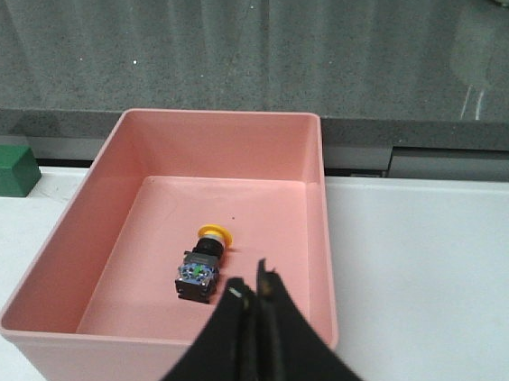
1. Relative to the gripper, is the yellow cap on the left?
yes
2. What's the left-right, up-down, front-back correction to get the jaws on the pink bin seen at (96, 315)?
left: 150 mm, then down: 196 mm, then forward: 262 mm
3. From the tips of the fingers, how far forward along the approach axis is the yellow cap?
334 mm
